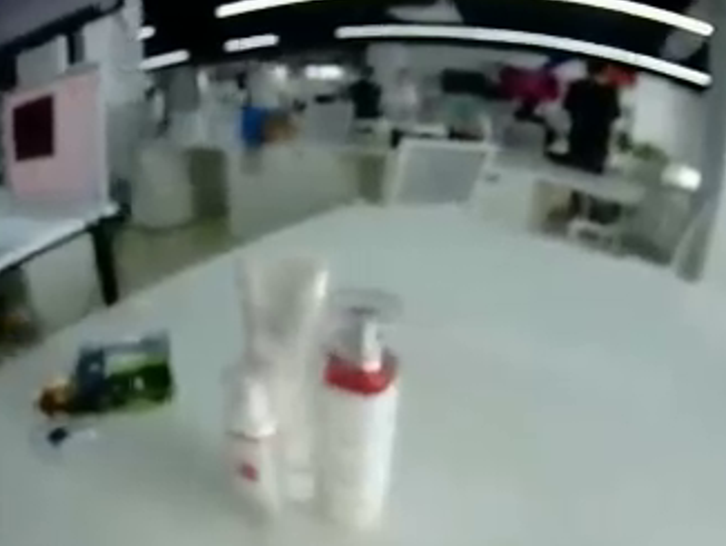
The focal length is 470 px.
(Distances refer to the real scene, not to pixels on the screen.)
how far apart the spot at <486, 359> and the spot at <172, 92>
Tell me briefly. -> The distance is about 4.29 m.
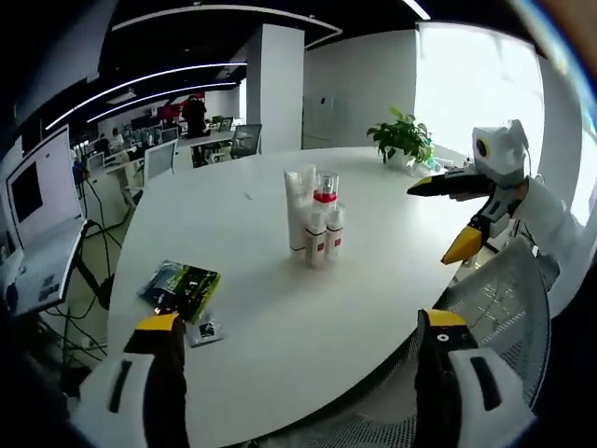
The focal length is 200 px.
how far apart the spot at <349, 195> and the spot at <159, 276>
Tell me briefly. -> The distance is about 0.61 m.
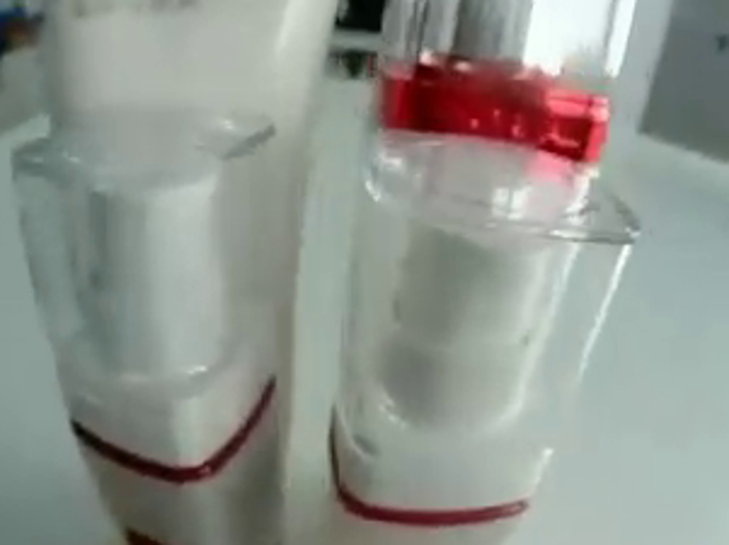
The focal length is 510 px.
how far apart the spot at <296, 415> and the spot at <524, 538>
Tell me briefly. -> The distance is about 0.09 m.
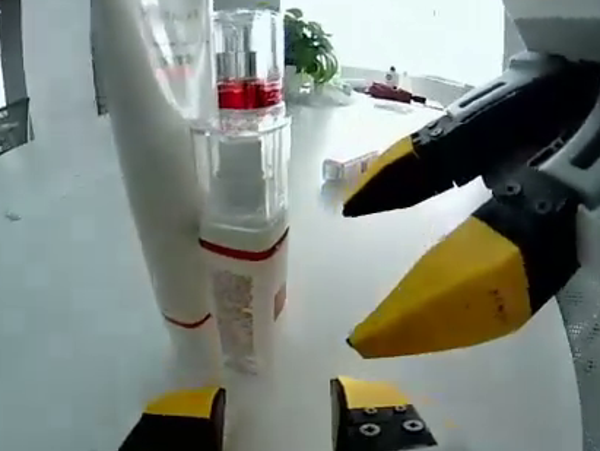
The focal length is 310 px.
how far apart the spot at <229, 428> and the spot at <67, 110>
Tell me briefly. -> The distance is about 2.94 m.
